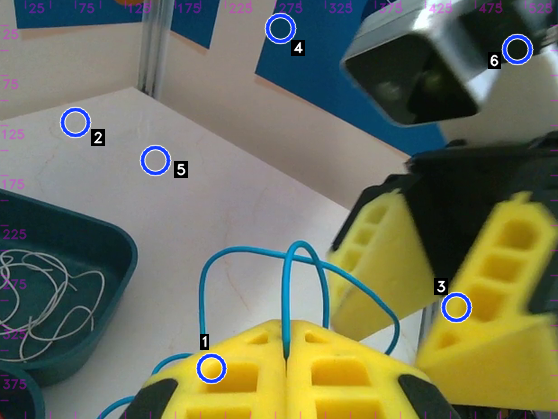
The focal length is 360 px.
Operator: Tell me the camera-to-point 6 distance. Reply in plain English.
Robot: Close to 10 centimeters.
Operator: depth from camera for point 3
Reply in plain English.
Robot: Looks like 10 centimeters.
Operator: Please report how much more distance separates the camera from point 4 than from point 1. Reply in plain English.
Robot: Just about 57 centimeters.
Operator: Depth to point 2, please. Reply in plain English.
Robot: It's roughly 60 centimeters from the lens.
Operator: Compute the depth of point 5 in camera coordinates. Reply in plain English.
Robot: I'd estimate 60 centimeters.
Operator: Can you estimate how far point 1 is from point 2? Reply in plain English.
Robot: approx 65 centimeters
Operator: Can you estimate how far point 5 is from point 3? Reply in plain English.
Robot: Roughly 57 centimeters in a straight line.
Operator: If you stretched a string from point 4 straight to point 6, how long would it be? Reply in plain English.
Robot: That's roughly 62 centimeters.
